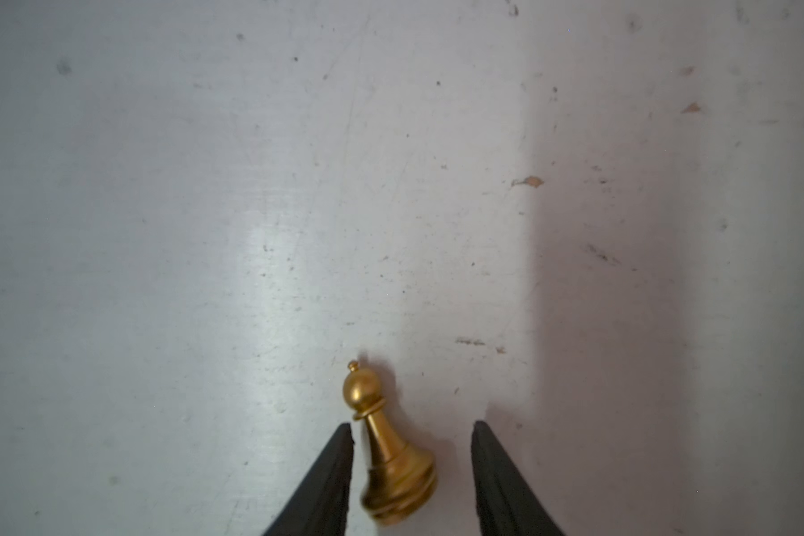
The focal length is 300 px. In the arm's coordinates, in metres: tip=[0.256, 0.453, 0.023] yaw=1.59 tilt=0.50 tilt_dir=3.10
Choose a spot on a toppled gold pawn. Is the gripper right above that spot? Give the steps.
Toppled gold pawn: pixel (404, 481)
Where the gripper would land: (415, 419)
Error right in the picture ~ -0.004 m
Error up in the picture ~ -0.011 m
Picture right, in the arm's axes = (cos(yaw), sin(yaw)) = (cos(1.59), sin(1.59)) = (-0.019, 1.000)
Picture up, in the arm's axes = (-sin(yaw), cos(yaw)) = (-1.000, -0.019)
Move = error right * picture right + error up * picture up = -0.004 * (-0.019, 1.000) + (-0.011) * (-1.000, -0.019) = (0.011, -0.004) m
Goal = tip + move = (0.256, 0.453) + (0.011, -0.004) = (0.267, 0.449) m
Distance to move = sqrt(0.011**2 + (-0.004)**2) = 0.012 m
Lined up (within 0.02 m)? 0.012 < 0.02, so yes
